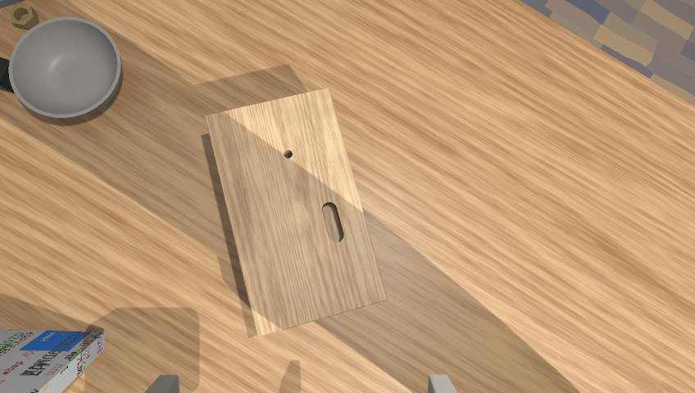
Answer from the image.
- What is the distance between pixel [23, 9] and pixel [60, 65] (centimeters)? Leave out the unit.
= 6.2
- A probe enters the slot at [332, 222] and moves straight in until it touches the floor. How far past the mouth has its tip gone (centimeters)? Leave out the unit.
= 1.8
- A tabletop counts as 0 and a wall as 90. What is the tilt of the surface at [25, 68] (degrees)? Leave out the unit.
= 63
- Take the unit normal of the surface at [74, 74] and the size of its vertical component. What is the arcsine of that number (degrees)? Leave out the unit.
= 90
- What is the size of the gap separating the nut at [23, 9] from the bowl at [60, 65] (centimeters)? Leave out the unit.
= 2.9
